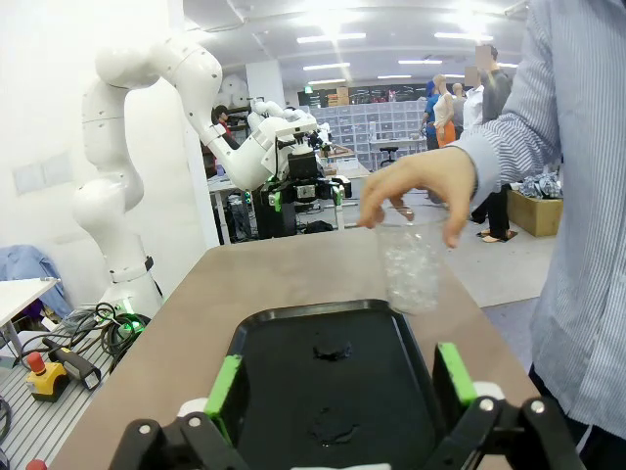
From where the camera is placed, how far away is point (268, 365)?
0.45 m

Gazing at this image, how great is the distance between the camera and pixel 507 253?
106.61 inches

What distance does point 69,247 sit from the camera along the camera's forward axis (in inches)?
79.16

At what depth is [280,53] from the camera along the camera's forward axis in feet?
16.91

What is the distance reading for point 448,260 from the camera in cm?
276.4

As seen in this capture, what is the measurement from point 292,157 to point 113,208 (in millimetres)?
437

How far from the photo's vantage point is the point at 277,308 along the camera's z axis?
22.11 inches

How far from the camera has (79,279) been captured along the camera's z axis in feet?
6.83

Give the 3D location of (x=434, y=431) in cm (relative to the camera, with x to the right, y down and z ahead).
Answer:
(12.6, 18.2, 30.3)

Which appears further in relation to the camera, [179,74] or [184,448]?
[179,74]

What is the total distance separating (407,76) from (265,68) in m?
2.35

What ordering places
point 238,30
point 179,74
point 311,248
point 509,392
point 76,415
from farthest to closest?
point 238,30 > point 311,248 > point 179,74 > point 76,415 > point 509,392

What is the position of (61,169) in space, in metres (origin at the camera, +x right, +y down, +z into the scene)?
(-1.538, -0.477, 1.831)

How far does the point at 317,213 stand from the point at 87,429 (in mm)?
4101

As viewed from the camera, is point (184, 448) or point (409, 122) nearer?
point (184, 448)

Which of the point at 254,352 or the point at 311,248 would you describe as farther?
the point at 311,248

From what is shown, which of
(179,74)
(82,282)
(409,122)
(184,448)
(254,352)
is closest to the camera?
(184,448)

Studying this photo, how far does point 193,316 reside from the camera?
2.040ft

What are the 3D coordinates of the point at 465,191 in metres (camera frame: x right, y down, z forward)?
(0.173, -0.060, 0.361)

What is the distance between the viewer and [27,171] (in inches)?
71.72

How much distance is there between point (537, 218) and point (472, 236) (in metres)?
0.69

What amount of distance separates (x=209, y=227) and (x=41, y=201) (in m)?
1.22

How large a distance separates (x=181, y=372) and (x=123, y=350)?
0.35m
